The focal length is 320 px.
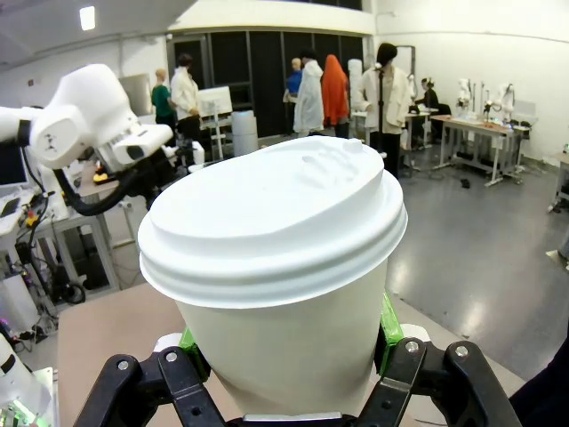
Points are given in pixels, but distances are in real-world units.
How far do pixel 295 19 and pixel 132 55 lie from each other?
11.731ft

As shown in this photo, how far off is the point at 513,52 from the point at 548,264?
438.8cm

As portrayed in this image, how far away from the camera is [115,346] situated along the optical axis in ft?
2.131

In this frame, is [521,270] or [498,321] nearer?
[498,321]

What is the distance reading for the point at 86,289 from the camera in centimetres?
215.6

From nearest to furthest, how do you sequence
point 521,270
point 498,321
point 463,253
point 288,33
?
point 498,321 < point 521,270 < point 463,253 < point 288,33

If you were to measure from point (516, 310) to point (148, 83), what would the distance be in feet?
22.054

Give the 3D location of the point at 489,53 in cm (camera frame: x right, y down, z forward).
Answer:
(383.5, -313.2, 463.0)

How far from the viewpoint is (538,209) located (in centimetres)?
305.5

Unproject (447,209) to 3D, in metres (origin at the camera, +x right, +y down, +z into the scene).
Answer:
(1.783, -0.127, 3.247)

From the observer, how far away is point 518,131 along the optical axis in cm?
381.3

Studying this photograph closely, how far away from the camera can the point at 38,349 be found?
1701mm

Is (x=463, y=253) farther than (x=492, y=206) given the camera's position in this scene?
No

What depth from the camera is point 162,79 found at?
4375 millimetres

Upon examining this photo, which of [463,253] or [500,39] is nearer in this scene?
[463,253]

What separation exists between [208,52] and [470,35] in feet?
17.334

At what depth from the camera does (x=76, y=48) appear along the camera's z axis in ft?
15.152

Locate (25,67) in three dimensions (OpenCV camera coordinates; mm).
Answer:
(-4905, -2911, 4175)

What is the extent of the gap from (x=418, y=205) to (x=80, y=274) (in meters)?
3.408

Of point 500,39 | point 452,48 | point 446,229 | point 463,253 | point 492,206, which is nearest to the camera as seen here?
point 463,253

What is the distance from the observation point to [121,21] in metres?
4.047

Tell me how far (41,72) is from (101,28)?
5.296ft

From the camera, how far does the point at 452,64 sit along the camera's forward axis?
5.397 metres
